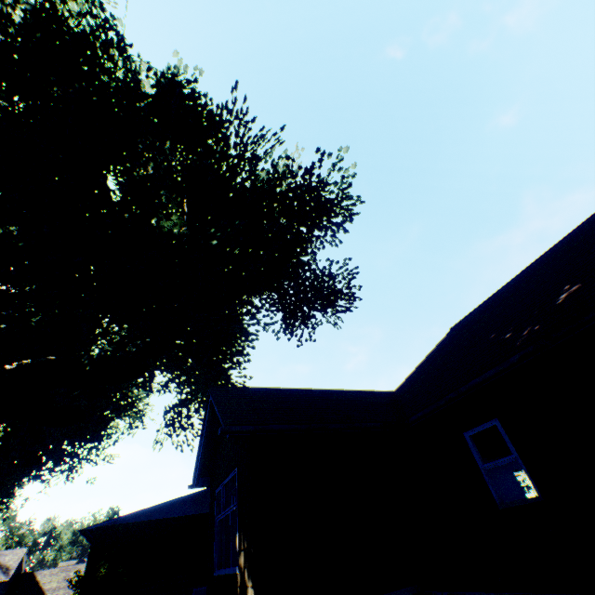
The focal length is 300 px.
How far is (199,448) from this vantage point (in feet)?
34.7

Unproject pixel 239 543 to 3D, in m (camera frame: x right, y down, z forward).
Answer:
(-1.33, 5.62, 6.80)

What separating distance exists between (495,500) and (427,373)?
4908 mm

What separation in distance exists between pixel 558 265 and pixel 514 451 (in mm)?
5654

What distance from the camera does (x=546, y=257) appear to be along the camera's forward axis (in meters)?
10.5

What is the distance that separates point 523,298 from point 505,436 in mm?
4324

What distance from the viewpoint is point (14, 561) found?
49.5 meters

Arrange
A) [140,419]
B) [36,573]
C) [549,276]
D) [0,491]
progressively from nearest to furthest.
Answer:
[549,276], [0,491], [140,419], [36,573]

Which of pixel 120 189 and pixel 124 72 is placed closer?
pixel 120 189

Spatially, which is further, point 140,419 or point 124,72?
point 140,419

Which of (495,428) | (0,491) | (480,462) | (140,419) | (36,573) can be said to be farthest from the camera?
(36,573)

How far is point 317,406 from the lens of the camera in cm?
952

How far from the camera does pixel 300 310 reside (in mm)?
16766

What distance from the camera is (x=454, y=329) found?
13.4 meters

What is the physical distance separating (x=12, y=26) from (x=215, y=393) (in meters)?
14.5

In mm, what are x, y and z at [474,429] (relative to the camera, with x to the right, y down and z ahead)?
(4321, 3209, 7258)

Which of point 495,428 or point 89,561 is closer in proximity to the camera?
point 495,428

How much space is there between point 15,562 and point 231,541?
72.3 meters

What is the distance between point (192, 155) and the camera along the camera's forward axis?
16.5m

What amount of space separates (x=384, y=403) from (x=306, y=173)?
10.8 metres

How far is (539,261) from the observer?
10672mm

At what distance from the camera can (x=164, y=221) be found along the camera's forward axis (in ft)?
58.9

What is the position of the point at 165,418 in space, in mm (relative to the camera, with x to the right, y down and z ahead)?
(-9066, 8303, 20359)
